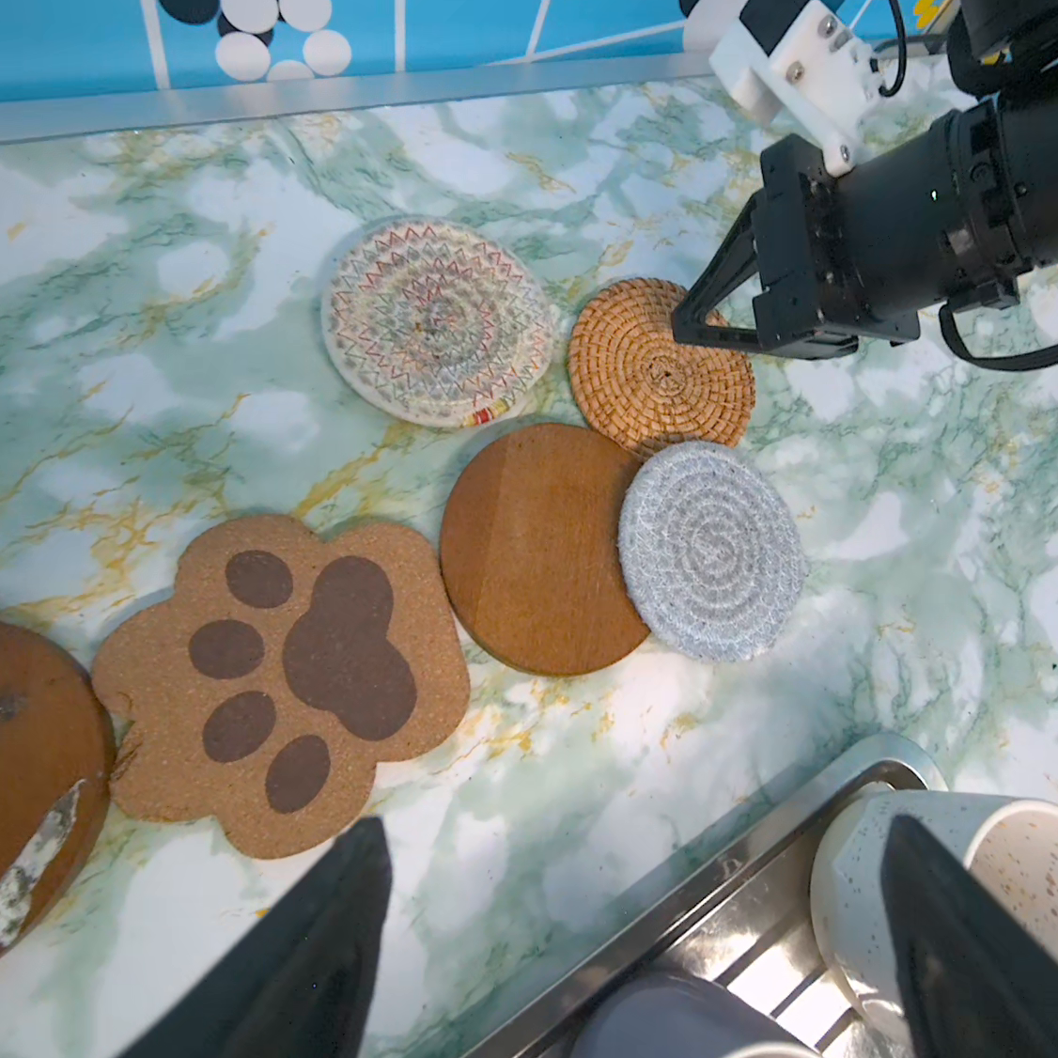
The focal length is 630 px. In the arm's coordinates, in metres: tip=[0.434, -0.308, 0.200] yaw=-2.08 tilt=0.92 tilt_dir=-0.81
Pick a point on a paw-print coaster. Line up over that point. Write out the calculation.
Paw-print coaster: pixel (289, 674)
Going straight down, the gripper lands at: (462, 802)
Error right in the image ≈ -0.070 m
Error up in the image ≈ 0.042 m
Image right, in the arm's axes = (cos(yaw), sin(yaw)) = (cos(-2.08), sin(-2.08)) = (-0.487, -0.873)
Image up, in the arm's axes = (-sin(yaw), cos(yaw)) = (0.873, -0.487)
Move = error right · image right + error up · image up = -0.070 · (-0.487, -0.873) + 0.042 · (0.873, -0.487) = (0.071, 0.041) m
New position = tip + move = (0.434, -0.308) + (0.071, 0.041) = (0.505, -0.267) m
Length of the move = √(0.071² + 0.041²) = 0.082 m
Lined up to begin with (within 0.02 m)? 0.082 ≥ 0.02, so no
